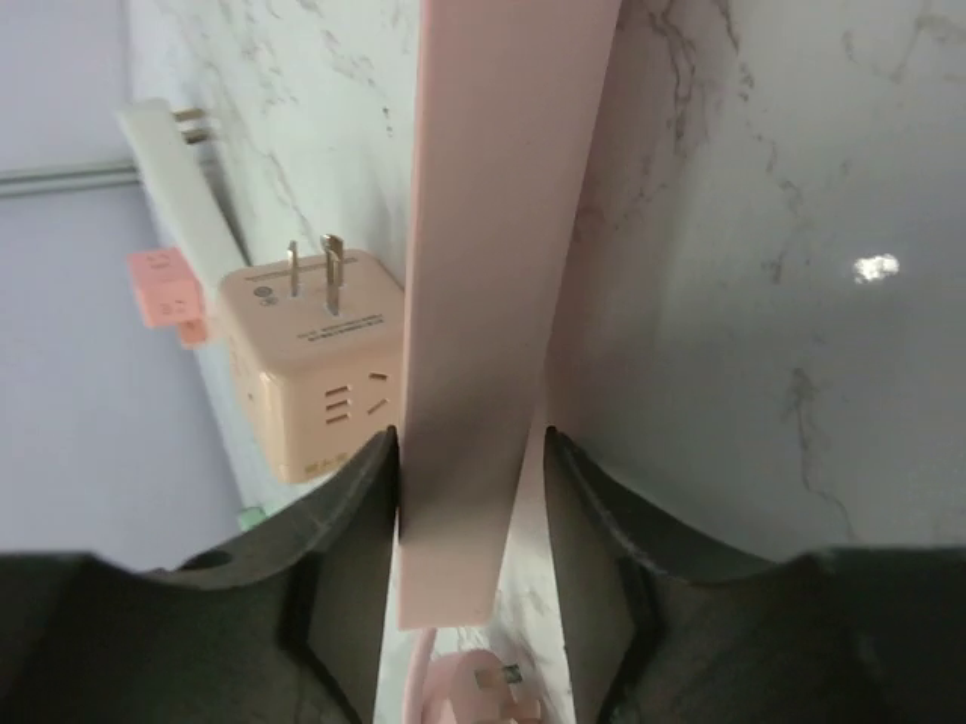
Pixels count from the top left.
Prompt: To make 'the pink bar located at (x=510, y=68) is ___ the camera than the charger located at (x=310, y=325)' false, which would you put in the blank, farther from or closer to?
Response: farther from

Prompt: For an arm entering from the right edge of the camera's view, which of the charger or the pink bar is first in line?
Response: the pink bar

Prompt: After an up-down flip of the picture, where would the charger sit relative to the pink bar: right or left?
Response: left

Prompt: In 'the pink bar is ___ the camera than the charger', which phrase, farther from or closer to, would make the sentence right?
Response: closer to

